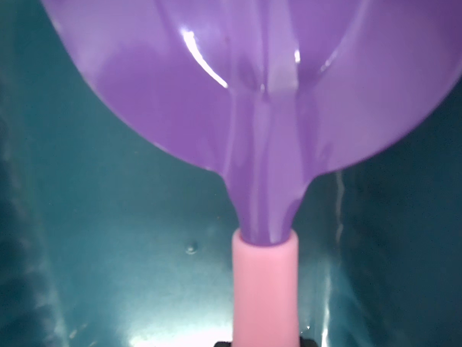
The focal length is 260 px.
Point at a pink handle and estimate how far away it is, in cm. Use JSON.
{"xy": [266, 343], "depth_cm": 7.1}
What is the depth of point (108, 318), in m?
0.125
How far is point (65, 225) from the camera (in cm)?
11.6
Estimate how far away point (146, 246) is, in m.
0.120
